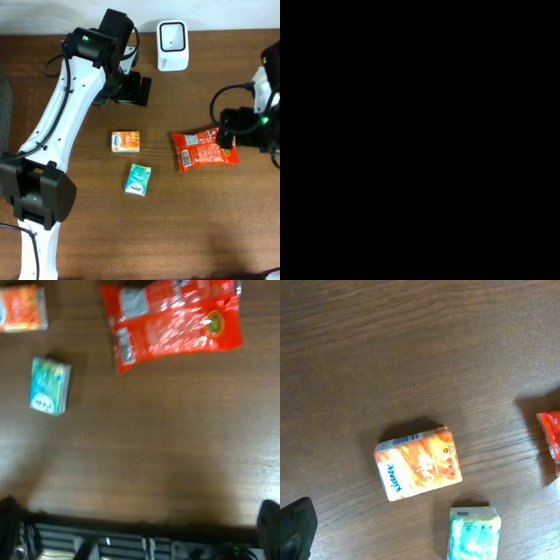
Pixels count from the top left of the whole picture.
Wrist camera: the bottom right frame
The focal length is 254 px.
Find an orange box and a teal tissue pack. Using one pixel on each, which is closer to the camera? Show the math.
Orange box: at (418, 465), depth ~ 24.0 cm
Teal tissue pack: at (474, 533), depth ~ 26.4 cm
Compare the depths: 24.0 < 26.4
Closer to the camera: orange box
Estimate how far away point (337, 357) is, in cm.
23.0
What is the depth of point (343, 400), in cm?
24.0
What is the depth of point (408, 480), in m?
0.241
